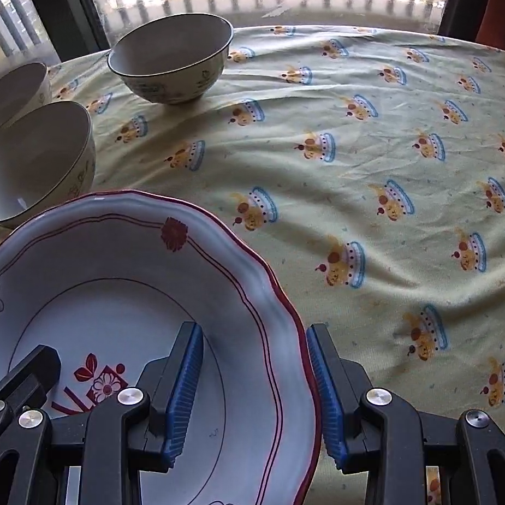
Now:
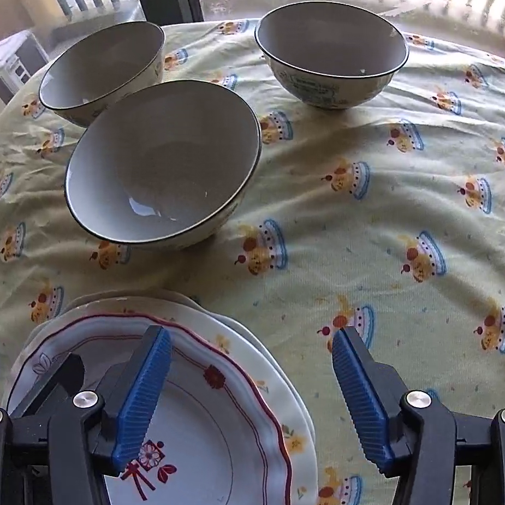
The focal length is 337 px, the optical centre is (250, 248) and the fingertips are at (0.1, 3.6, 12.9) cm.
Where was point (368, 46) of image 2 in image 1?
[201, 44]
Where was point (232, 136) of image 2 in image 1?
[72, 139]
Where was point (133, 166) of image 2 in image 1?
[19, 175]
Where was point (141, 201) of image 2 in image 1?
[26, 199]
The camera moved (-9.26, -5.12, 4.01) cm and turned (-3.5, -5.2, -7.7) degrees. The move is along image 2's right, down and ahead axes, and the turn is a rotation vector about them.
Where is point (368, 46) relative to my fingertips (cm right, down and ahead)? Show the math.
In image 1: (201, 44)
Lens distortion: too large to triangulate
Estimated depth ≈ 24.9 cm
Right of the camera ≈ 10.6 cm
Down from the camera ≈ -18.1 cm
Offset = (right, down, depth) - fingertips = (10.6, -18.1, 24.9) - (0.1, 3.6, 12.9) = (10.5, -21.7, 12.0) cm
Between the fingers? no
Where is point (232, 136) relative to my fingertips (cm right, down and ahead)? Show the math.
In image 1: (72, 139)
Lens distortion: too large to triangulate
Estimated depth ≈ 20.8 cm
Right of the camera ≈ -1.2 cm
Down from the camera ≈ -7.2 cm
Offset = (right, down, depth) - fingertips = (-1.2, -7.2, 20.8) - (0.1, 3.6, 12.9) = (-1.3, -10.8, 7.9) cm
Between the fingers? no
